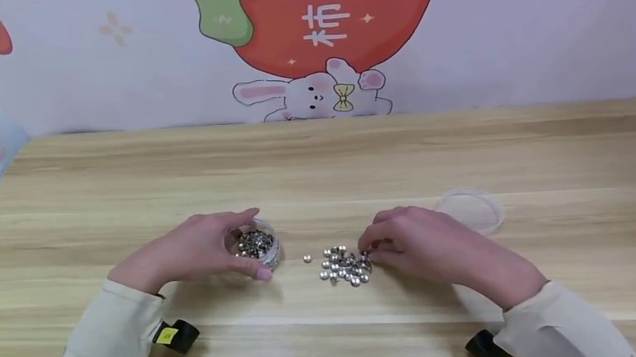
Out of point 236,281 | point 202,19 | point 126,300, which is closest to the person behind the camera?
point 126,300

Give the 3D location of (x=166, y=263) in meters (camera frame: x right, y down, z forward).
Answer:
(-0.135, 0.084, 0.329)

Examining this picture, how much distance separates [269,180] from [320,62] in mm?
199

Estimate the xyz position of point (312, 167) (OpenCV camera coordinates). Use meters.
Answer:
(-0.009, -0.017, 0.544)

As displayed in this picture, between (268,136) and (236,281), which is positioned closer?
(236,281)

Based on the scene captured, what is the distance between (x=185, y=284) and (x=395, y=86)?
1.380 ft

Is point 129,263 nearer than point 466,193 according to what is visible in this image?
Yes

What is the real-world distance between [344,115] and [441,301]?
1.110 feet

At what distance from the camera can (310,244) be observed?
46.1cm

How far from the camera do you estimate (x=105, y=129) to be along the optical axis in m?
0.610

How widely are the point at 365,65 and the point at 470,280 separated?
357mm

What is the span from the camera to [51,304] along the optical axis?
1.349 feet

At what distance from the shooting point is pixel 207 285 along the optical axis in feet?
1.398

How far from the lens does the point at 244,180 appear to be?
1.742 ft

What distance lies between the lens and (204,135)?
604mm

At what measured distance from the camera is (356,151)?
1.847 feet

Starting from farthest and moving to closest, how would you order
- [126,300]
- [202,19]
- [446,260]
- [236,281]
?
[202,19], [236,281], [446,260], [126,300]

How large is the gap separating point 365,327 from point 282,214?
0.178 meters

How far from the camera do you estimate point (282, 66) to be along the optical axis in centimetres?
55.0

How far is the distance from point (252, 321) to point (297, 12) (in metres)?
0.417

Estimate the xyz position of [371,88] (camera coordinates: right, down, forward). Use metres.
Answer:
(0.078, -0.150, 0.588)

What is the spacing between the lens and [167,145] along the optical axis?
58.6 centimetres

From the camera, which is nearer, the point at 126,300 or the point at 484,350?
the point at 126,300
